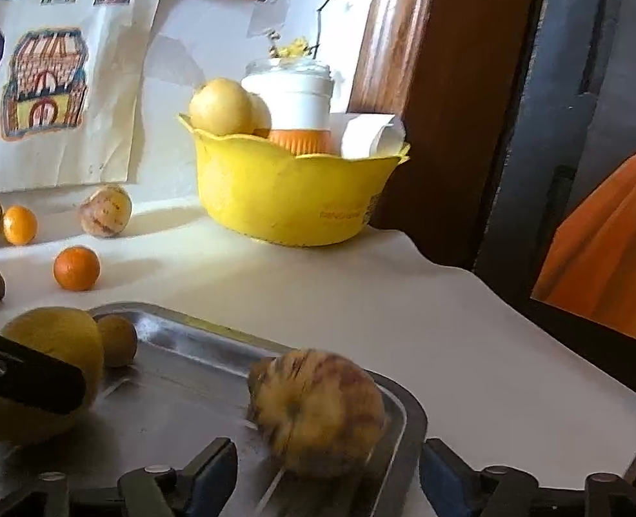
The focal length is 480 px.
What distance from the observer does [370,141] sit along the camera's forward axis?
428mm

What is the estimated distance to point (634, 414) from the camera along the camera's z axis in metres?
0.283

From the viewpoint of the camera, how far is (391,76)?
0.482 metres

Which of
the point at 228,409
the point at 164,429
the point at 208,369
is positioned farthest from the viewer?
the point at 208,369

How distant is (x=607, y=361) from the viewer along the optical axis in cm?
65.7

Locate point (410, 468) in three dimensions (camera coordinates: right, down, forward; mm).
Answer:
(38, 84, 179)

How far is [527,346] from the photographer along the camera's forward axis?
34.4 cm

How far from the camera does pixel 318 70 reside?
401mm

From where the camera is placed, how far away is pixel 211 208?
432 millimetres

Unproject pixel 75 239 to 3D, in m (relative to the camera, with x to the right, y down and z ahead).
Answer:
(-0.209, -0.023, 0.381)

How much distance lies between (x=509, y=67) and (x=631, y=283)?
0.360 metres

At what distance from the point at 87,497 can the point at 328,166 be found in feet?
1.035

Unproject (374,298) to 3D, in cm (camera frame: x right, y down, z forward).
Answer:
(4.3, 3.0, 36.8)

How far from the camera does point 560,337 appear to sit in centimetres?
67.8

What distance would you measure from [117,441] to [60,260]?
0.528ft

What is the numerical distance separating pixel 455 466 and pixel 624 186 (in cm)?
64.3

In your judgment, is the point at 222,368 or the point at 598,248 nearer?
the point at 222,368

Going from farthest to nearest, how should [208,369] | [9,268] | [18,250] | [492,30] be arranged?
[492,30]
[18,250]
[9,268]
[208,369]

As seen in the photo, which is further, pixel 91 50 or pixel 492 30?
pixel 492 30

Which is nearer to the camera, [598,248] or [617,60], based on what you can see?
[617,60]

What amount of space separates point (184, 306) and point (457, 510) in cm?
25.1

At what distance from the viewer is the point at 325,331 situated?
312 millimetres

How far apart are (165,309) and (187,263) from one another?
10.0 cm
